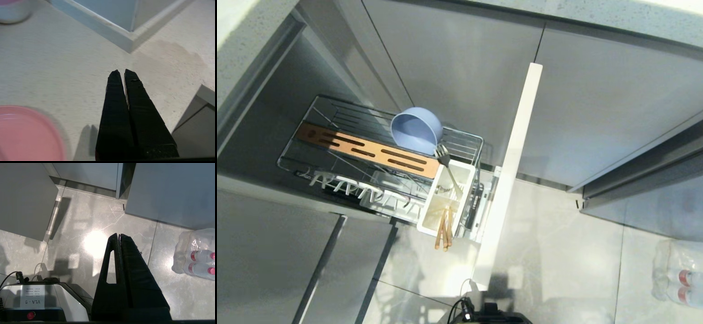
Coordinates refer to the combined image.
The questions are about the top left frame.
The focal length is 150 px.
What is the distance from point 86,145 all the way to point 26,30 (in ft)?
1.148

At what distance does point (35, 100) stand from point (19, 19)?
11.52 inches

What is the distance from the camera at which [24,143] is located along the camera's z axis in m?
0.235

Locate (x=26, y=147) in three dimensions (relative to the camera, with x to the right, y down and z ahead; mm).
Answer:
(-123, 103, 231)

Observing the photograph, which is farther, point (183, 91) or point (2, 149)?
point (183, 91)

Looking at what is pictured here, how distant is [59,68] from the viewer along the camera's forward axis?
34.0 cm

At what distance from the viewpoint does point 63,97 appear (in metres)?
0.297

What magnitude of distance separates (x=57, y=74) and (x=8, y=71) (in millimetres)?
103

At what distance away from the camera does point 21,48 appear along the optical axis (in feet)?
1.226

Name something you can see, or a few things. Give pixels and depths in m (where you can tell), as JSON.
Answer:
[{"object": "salmon-pink plate", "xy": [10, 134], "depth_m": 0.241}, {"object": "pale countertop", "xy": [56, 72], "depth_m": 0.332}, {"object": "pink-and-white bowl", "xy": [4, 7]}]

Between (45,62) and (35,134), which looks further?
(45,62)

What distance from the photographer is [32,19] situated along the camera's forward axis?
0.441m

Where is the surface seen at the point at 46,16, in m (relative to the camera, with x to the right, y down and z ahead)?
(-0.181, -0.189, 0.452)

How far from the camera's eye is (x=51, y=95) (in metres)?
0.297

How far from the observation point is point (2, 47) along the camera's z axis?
1.241 feet

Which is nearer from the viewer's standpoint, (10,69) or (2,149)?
(2,149)

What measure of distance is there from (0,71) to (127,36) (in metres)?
0.289

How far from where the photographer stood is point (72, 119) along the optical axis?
0.276 metres
